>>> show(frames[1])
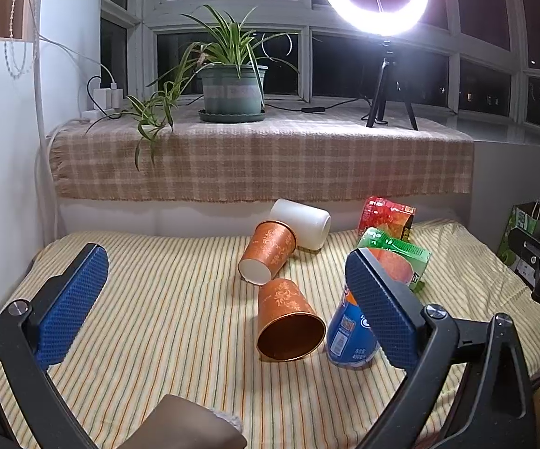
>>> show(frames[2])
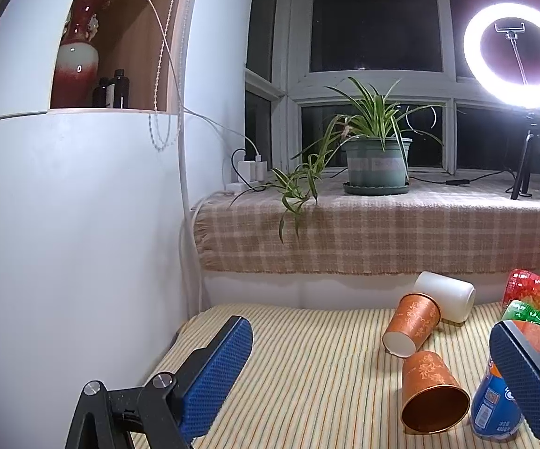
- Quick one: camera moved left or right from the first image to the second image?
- left
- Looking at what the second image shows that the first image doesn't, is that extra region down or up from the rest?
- up
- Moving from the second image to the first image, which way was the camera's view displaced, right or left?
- right
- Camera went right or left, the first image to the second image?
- left
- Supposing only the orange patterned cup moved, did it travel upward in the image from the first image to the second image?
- no
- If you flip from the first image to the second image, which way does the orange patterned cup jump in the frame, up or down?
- down
